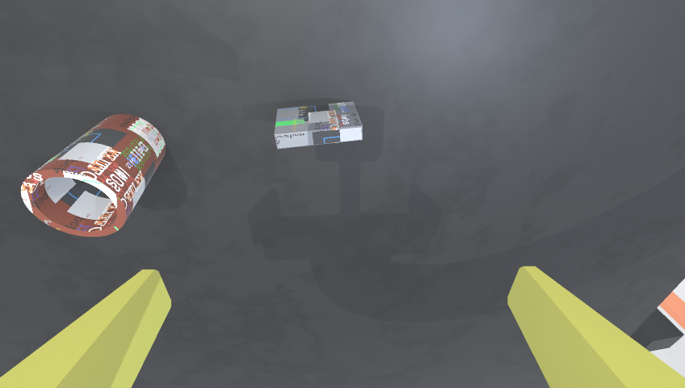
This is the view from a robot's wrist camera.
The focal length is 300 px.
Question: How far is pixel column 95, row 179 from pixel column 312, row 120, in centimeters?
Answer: 12.3

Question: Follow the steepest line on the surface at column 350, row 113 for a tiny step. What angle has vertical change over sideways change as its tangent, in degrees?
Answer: 90

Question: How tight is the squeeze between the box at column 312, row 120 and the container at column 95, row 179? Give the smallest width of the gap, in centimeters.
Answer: 8.5

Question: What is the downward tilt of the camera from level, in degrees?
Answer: 52

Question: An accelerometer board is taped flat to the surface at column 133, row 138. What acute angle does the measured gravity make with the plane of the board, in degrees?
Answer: 2

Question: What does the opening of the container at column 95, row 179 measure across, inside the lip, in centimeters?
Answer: 3.8

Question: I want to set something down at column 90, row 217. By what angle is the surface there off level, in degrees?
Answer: 89

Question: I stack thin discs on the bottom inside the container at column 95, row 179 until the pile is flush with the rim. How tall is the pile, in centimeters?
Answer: 7.1

